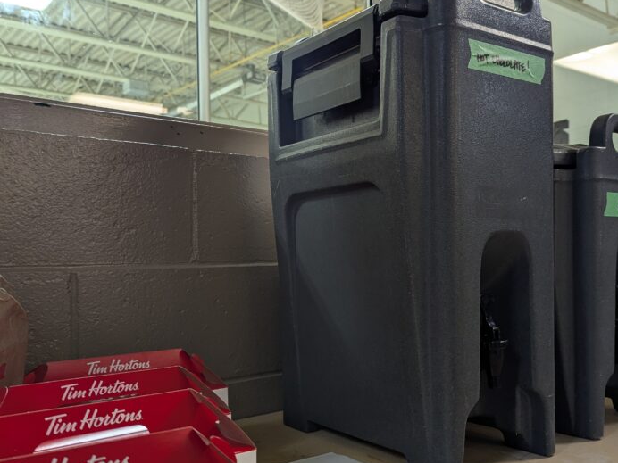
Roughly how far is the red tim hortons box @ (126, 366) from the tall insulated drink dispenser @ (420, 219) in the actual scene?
About 36.6 cm.
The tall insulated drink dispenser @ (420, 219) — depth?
I'd estimate 79.7 cm.
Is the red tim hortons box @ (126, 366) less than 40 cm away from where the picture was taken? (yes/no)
no
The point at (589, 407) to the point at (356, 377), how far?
About 32.0 cm, straight-line.
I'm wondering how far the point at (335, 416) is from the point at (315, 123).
Roughly 39.2 cm.
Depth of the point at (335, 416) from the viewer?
Its depth is about 95.5 cm.
